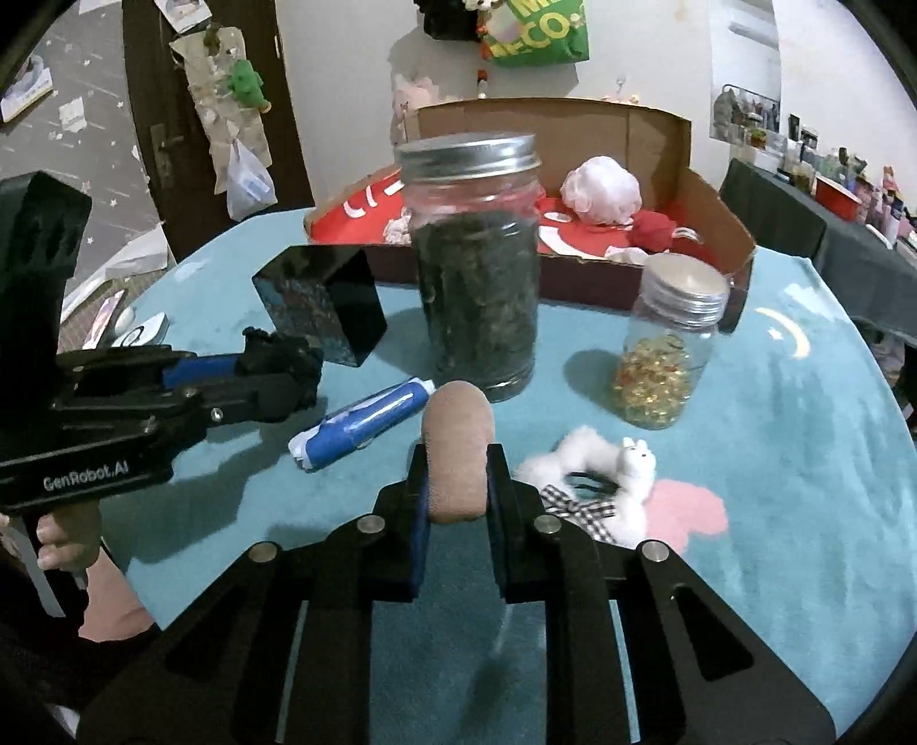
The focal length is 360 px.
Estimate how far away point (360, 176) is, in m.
1.410
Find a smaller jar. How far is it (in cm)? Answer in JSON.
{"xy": [680, 306], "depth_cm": 11.7}
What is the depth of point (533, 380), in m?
0.193
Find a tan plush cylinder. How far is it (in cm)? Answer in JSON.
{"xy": [457, 428], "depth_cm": 10.8}
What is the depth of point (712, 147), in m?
0.799
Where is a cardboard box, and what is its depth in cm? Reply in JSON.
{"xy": [647, 141], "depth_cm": 31.8}
